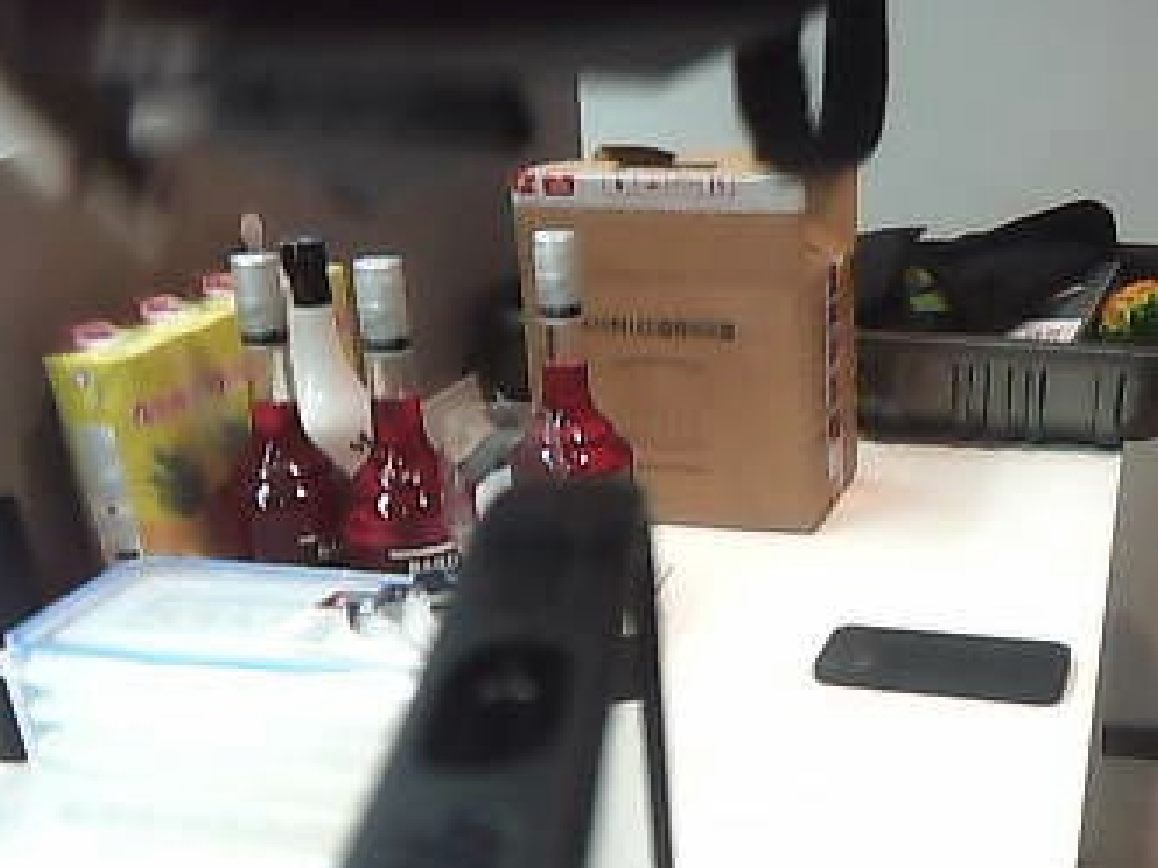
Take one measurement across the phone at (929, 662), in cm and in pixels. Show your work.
Real span ≈ 16.3 cm
Edges: (820, 653), (1068, 675)
Span in pixels = sqrt((1068 - 820)^2 + (675 - 653)^2) = 249 px
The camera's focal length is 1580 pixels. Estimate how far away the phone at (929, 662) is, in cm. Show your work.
Distance = focal length * real span / span in pixels = 1580 * 16.3 / 249 = 103.4 cm
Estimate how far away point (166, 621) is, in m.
0.89
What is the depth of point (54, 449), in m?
1.05
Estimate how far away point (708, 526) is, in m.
1.33
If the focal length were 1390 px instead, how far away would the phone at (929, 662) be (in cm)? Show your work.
Distance = focal length * real span / span in pixels = 1390 * 16.3 / 249 = 91.0 cm
